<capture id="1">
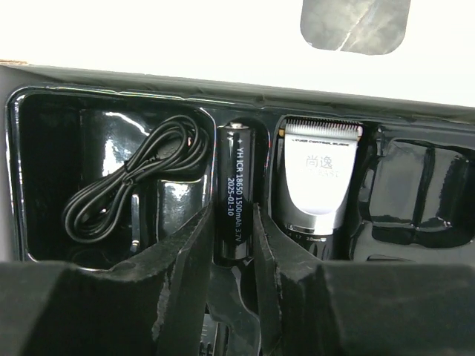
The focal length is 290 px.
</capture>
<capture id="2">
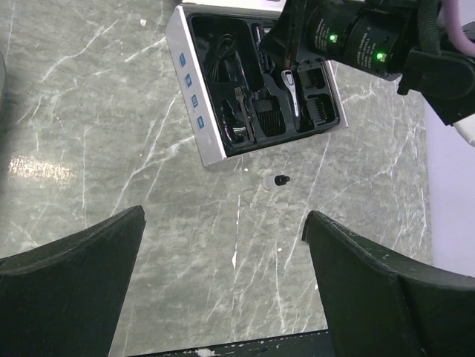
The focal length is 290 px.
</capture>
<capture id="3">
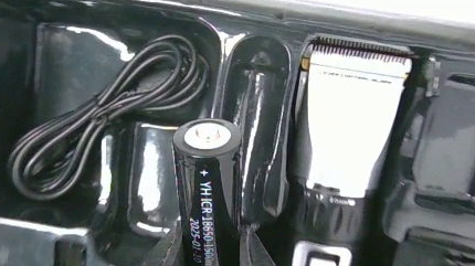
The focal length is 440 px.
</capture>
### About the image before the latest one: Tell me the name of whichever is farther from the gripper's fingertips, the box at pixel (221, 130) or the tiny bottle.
the tiny bottle

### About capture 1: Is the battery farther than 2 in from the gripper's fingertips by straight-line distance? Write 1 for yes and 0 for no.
0

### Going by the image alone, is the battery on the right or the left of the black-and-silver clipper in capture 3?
left

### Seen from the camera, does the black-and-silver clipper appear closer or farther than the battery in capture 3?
farther

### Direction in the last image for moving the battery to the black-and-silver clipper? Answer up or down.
up

